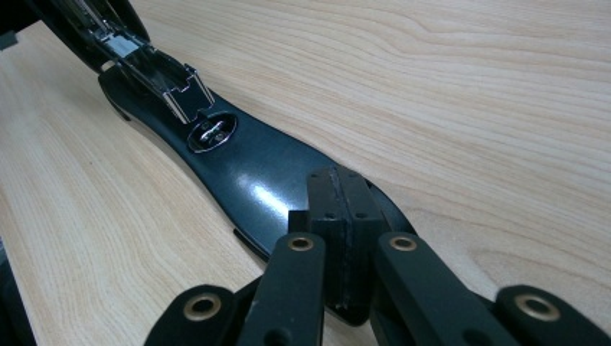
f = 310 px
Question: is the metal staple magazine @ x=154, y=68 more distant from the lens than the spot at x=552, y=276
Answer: Yes

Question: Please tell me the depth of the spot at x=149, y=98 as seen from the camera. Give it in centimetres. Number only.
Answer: 17.9

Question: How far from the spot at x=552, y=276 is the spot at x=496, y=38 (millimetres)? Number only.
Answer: 134

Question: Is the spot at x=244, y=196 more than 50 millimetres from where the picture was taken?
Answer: Yes

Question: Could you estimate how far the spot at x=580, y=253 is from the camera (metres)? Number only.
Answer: 0.101

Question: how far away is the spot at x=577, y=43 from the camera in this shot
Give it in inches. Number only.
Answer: 6.1

